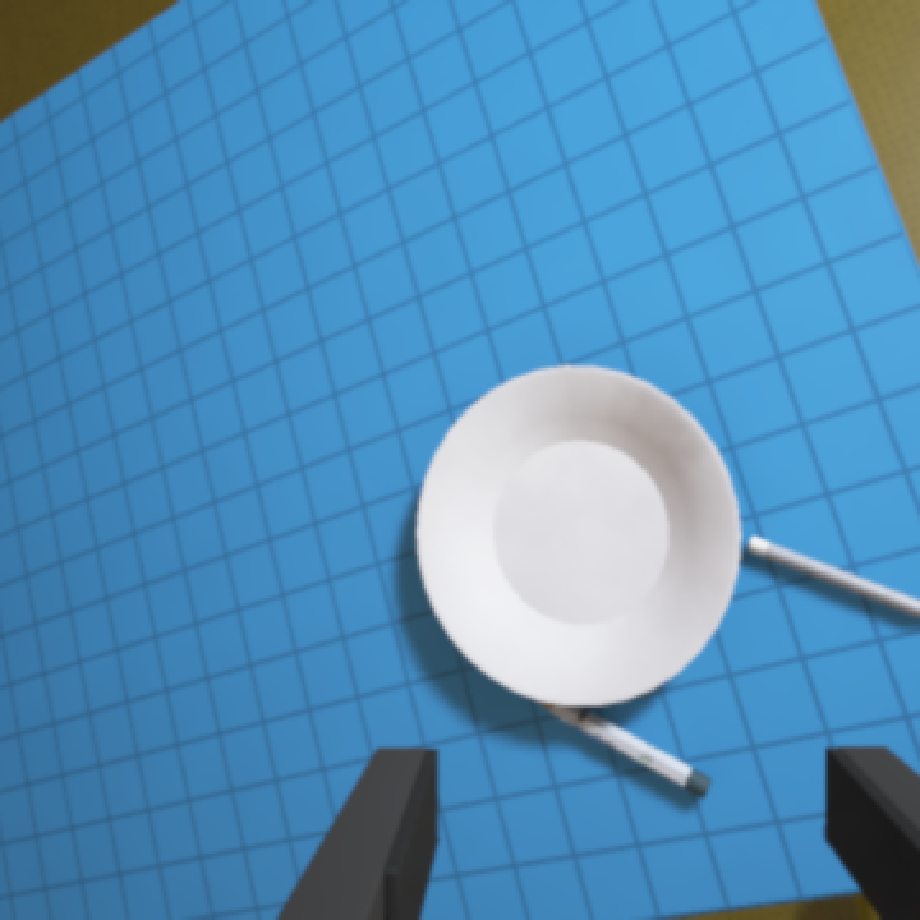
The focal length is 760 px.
- Tell me how the hand must move, in its own frame, to be at the spot at pixel 737,164.
A: right: 9.0 centimetres / down: 20.8 centimetres / forward: 27.7 centimetres
B: right: 9.0 centimetres / up: 20.8 centimetres / forward: 27.7 centimetres
C: left: 9.0 centimetres / down: 20.8 centimetres / forward: 27.7 centimetres
D: left: 9.0 centimetres / up: 20.8 centimetres / forward: 27.7 centimetres
- B
- Left or right of the gripper: the pencil seen at 632,747?
A: left
B: right
- B
- The pencil seen at 632,747: how far in front of the fingers, along the direction the hand points?
A: 17.6 centimetres
B: 25.8 centimetres
- B
- Figure out the distance from the fingertips to the plate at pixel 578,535.
A: 28.5 centimetres
B: 14.5 centimetres
- A
- Tell the distance of the fingers tips to the pen seen at 842,578.
A: 51.6 centimetres
B: 26.8 centimetres
- B
- Tell me the sideways distance I'd have to cover to line up with the spot at pixel 458,550.
A: left: 6.2 centimetres
B: right: 6.2 centimetres
- A
- Along the gripper's pointing direction, how far is the fingertip plane from the spot at pixel 458,550?
A: 30.0 centimetres
B: 51.3 centimetres
- A
